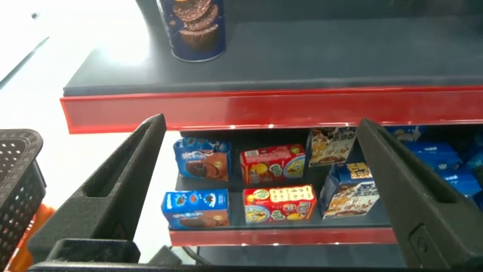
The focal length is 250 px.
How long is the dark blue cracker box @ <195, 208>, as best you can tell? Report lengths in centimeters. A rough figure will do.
13 centimeters

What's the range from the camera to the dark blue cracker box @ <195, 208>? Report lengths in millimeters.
488 millimeters

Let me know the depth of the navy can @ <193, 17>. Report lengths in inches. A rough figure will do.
9 inches

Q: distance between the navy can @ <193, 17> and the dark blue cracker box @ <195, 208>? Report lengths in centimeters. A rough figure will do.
36 centimeters

